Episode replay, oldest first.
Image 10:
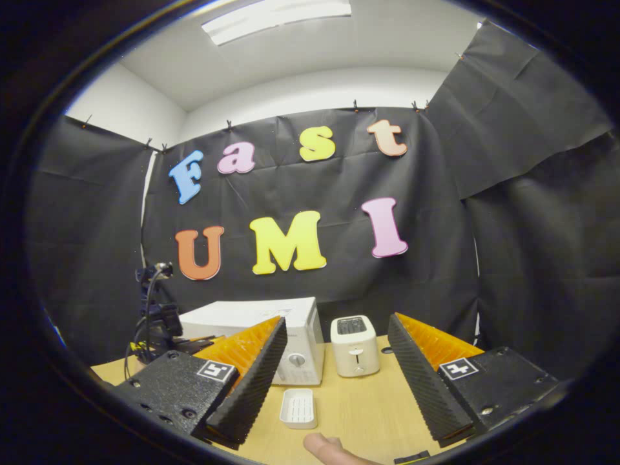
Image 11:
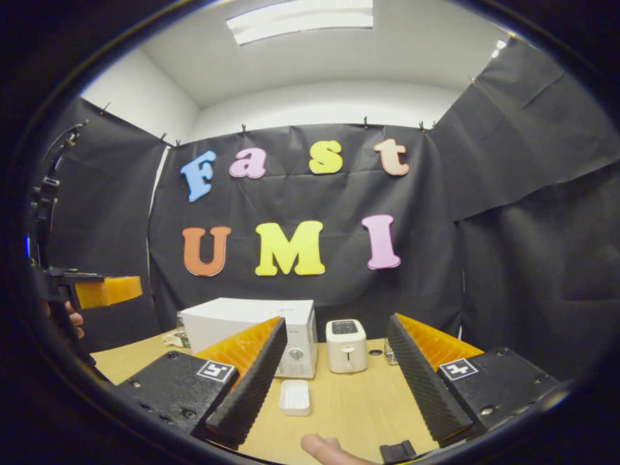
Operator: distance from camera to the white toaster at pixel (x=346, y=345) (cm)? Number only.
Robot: 54.5
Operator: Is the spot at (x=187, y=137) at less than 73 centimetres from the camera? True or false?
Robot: False.
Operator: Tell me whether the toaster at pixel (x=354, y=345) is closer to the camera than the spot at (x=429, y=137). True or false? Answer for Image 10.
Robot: True.
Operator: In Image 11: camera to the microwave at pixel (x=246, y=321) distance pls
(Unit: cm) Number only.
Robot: 54.8
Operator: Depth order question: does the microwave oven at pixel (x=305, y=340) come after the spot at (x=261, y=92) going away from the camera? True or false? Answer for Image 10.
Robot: False.
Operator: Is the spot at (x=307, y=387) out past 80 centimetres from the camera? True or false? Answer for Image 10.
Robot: False.
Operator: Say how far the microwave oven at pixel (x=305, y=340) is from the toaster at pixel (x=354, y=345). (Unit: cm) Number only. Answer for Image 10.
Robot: 14.4
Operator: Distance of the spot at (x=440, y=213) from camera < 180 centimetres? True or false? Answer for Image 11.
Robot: True.
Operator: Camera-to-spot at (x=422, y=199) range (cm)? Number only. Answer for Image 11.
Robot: 105.3
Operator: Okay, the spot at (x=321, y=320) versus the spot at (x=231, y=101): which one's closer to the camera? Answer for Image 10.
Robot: spot at (x=321, y=320)
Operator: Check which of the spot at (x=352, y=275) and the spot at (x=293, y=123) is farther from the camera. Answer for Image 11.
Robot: spot at (x=293, y=123)
